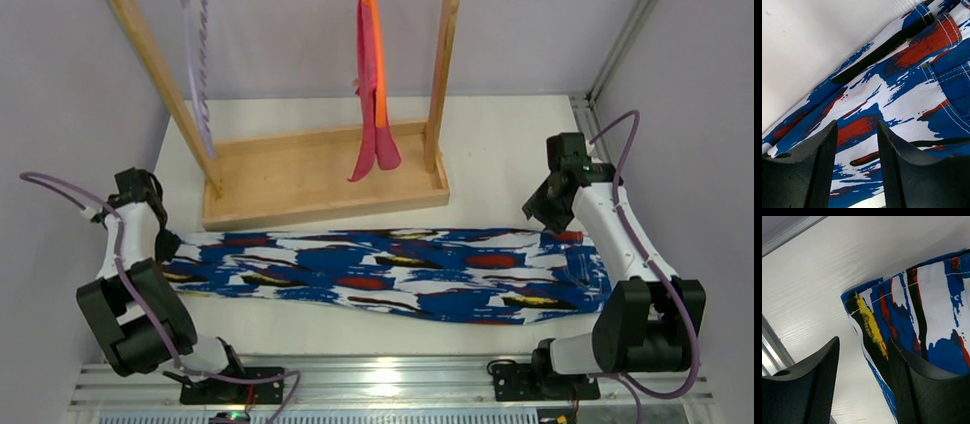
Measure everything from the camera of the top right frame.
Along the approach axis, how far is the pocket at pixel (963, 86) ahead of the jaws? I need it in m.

Estimated 0.055 metres.

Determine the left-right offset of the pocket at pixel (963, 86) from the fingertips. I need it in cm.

11.9 centimetres right, roughly.

